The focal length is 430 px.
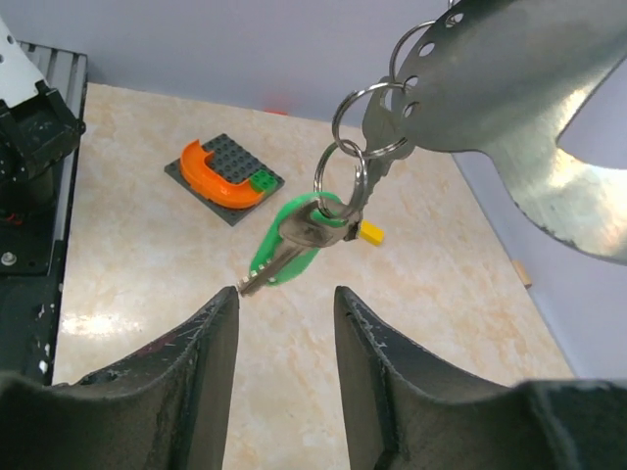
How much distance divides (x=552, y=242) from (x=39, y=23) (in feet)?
2.898

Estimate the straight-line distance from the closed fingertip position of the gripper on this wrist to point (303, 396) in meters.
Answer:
0.356

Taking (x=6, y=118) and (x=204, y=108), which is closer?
(x=6, y=118)

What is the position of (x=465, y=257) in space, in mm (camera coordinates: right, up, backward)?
(258, -38, -728)

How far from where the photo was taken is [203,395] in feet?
0.272

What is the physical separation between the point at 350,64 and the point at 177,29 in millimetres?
306

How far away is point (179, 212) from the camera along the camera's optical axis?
0.551 meters

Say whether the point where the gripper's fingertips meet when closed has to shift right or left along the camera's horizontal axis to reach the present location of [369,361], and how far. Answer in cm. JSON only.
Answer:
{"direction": "right", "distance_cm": 2.1}

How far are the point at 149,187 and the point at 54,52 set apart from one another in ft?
0.977

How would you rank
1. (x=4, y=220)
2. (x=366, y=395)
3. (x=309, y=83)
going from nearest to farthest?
(x=366, y=395), (x=4, y=220), (x=309, y=83)

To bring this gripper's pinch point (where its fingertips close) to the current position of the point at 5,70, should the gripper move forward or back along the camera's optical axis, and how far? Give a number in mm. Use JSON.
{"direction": "forward", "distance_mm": 197}

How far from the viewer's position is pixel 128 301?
0.455m

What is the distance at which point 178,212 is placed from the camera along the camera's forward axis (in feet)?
1.806

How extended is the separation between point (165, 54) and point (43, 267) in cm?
41.7

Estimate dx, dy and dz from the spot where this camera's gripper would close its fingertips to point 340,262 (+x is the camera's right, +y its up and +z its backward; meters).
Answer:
(0.048, -0.018, -0.460)

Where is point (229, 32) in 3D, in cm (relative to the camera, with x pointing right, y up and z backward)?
(-13.6, 32.8, -68.1)

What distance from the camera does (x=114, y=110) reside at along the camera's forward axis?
61.6 centimetres

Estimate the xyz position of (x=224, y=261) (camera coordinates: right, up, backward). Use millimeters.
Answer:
(-113, -34, -534)

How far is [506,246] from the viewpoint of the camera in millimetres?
809

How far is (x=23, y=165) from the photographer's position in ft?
1.232

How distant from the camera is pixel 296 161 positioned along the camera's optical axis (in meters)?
0.707

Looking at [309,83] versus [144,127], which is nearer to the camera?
[144,127]

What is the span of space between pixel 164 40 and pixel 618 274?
0.782 meters

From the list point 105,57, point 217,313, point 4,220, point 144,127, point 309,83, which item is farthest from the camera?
point 309,83

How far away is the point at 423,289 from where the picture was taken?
0.641 m

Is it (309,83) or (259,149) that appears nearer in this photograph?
(259,149)

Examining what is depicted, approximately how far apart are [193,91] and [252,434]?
1.916 feet
